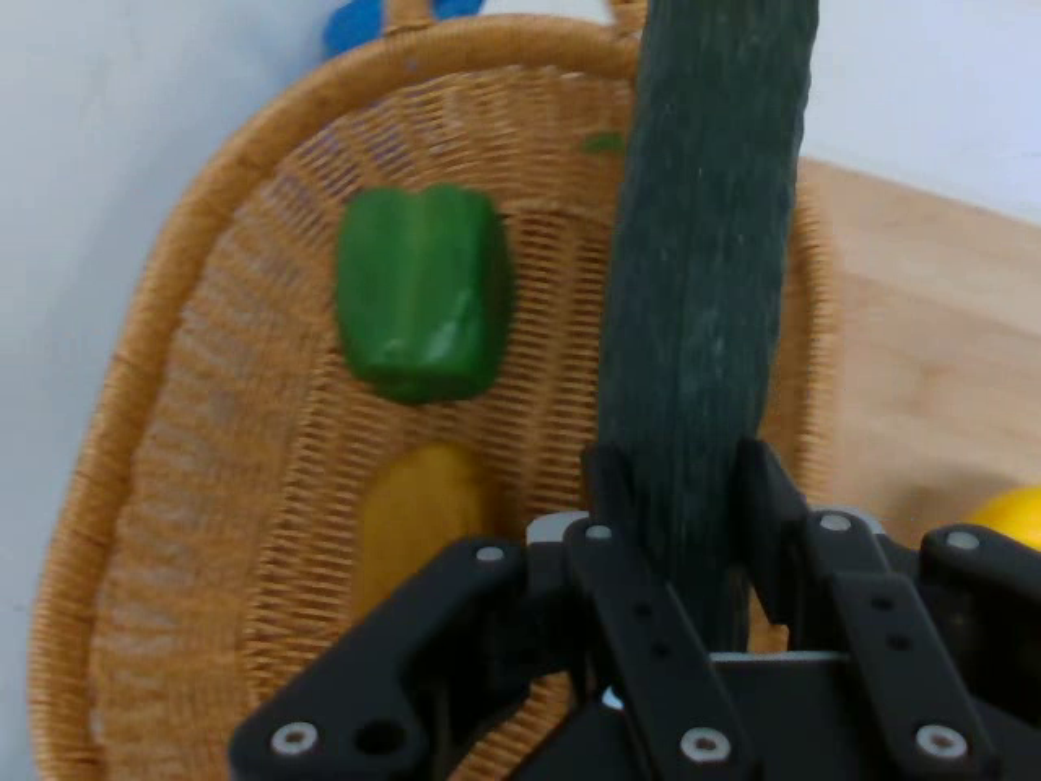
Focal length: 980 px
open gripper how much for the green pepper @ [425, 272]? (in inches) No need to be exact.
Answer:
3
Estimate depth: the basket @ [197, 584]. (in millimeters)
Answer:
373
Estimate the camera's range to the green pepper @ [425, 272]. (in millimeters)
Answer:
350
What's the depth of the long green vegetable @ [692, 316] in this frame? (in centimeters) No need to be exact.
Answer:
19
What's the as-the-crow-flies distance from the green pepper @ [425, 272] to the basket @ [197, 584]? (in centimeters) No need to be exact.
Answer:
15
